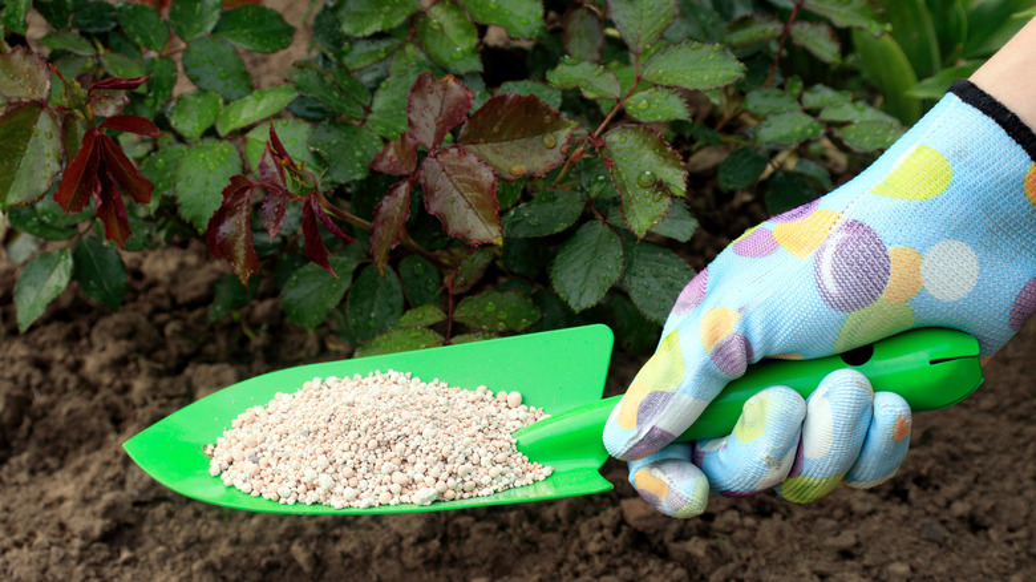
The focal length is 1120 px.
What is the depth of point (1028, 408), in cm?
48.0
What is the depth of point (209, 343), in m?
0.52
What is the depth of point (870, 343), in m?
0.34
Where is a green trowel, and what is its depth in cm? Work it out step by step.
Position in the image: (549, 386)
Edges: (124, 445), (974, 359)
Apparent size = √((974 - 124)² + (445 - 359)²) = 854 px
True size ≈ 29.5 cm
Depth = focal length × true size / apparent size = 1120 × 29.5 / 854 = 38.7 cm
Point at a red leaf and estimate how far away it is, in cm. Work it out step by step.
Position in the image: (518, 136)
Edges: (461, 129), (567, 141)
Apparent size = √((567 - 461)² + (141 - 129)²) = 107 px
True size ≈ 3.3 cm
Depth = focal length × true size / apparent size = 1120 × 3.3 / 107 = 34.5 cm
